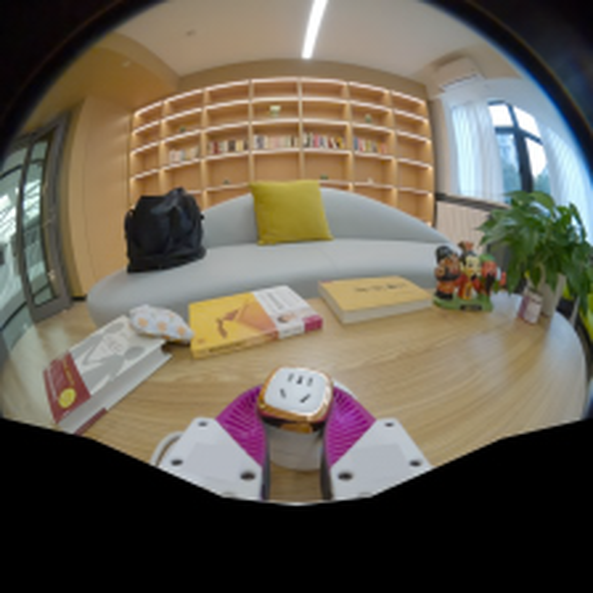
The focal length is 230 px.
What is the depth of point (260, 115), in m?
2.096
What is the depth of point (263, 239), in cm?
117.1
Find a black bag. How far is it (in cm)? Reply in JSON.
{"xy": [162, 228], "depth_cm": 76.2}
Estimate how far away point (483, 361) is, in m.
0.247
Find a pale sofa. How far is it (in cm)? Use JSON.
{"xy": [371, 255], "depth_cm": 97.0}
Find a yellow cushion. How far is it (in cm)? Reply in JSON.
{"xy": [292, 213], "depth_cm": 116.1}
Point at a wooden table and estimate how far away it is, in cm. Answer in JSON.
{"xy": [451, 358], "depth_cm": 26.7}
